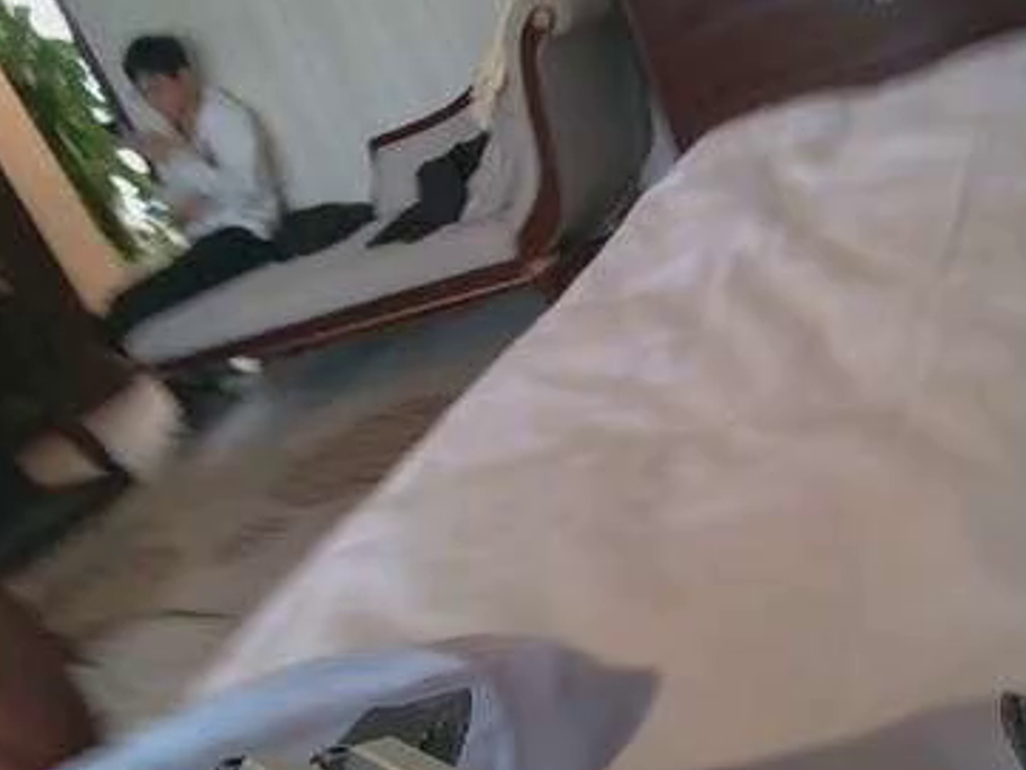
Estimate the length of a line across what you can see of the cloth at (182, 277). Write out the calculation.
Physical size ≈ 56.6 cm
Endpoints: (105, 318), (259, 238)
Size in pixels = sqrt((259 - 105)^2 + (318 - 238)^2) = 174 px
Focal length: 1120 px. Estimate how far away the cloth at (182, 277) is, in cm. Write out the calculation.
Distance = focal length * physical size / size in pixels = 1120 * 56.6 / 174 = 364.3 cm
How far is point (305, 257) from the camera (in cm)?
367.2
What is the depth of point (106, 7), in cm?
390.6
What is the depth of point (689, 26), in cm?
289.1
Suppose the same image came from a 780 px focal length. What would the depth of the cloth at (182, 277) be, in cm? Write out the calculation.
Distance = focal length * physical size / size in pixels = 780 * 56.6 / 174 = 253.7 cm
